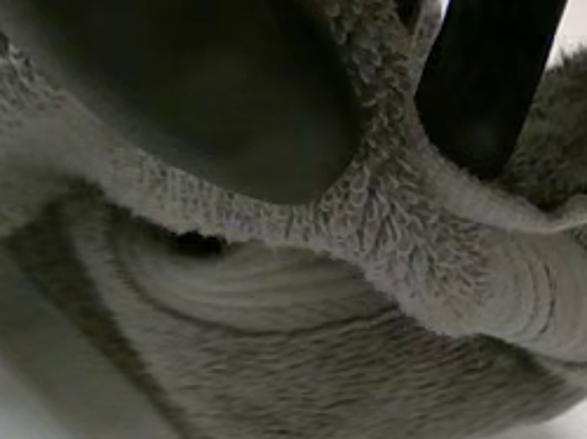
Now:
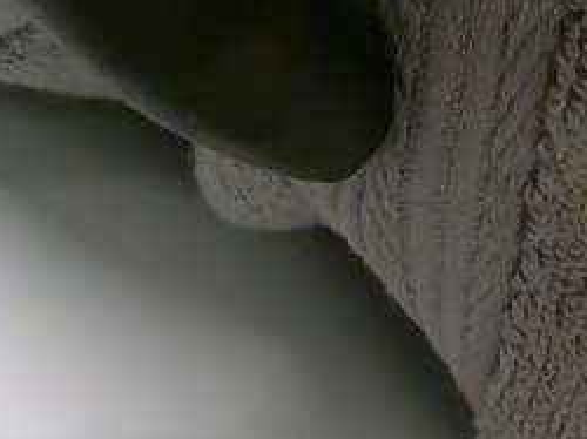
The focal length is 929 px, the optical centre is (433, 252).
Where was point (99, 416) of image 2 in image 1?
out of view
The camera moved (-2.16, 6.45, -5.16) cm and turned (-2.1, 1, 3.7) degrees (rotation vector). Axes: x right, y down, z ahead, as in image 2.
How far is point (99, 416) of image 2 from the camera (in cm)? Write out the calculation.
Match in image 1: out of view, so can't triangulate
Depth by eye ≈ 21.3 cm
